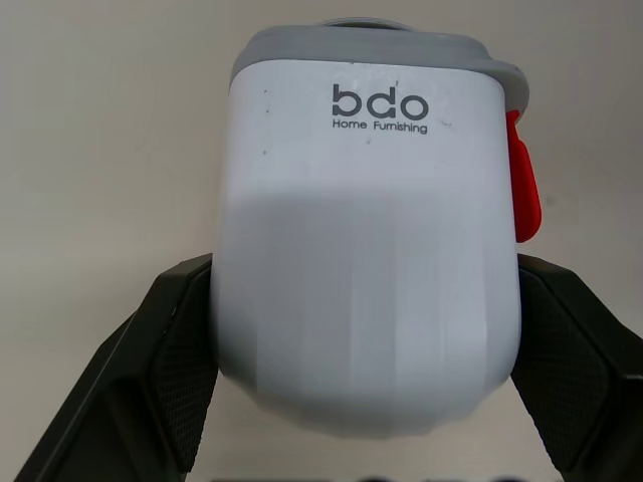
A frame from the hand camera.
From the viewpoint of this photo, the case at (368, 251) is 7 centimeters away.
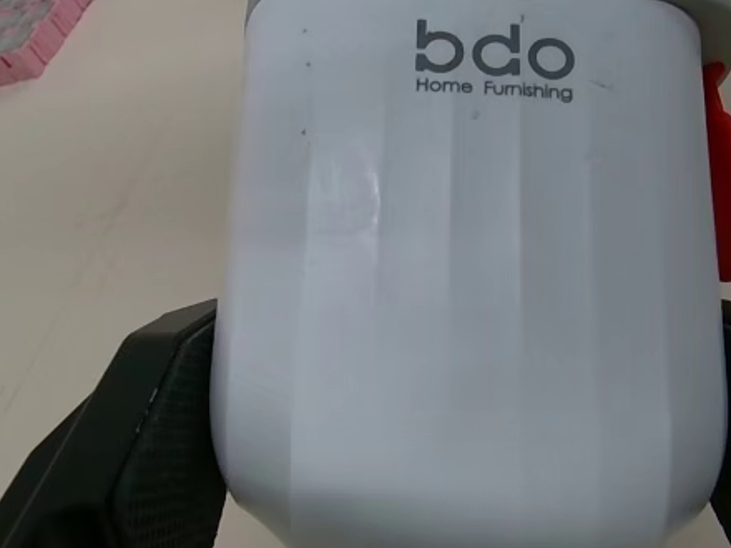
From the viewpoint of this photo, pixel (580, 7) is 8 centimeters away.
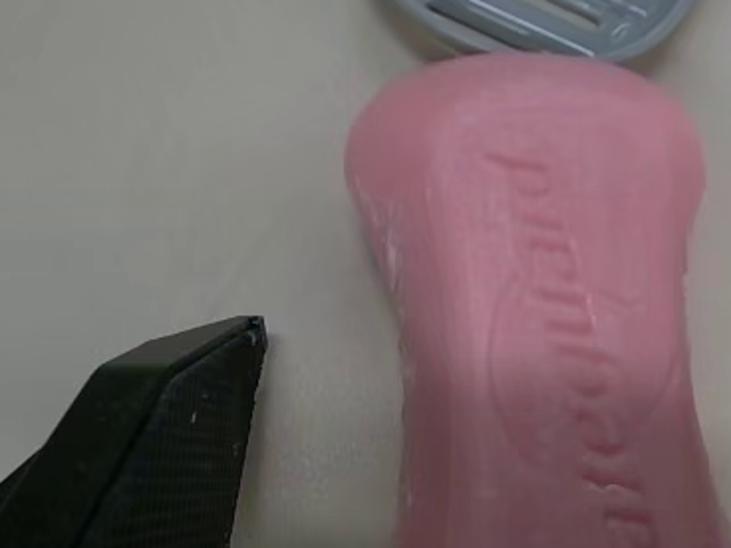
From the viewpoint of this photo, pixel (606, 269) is 9 centimeters away.
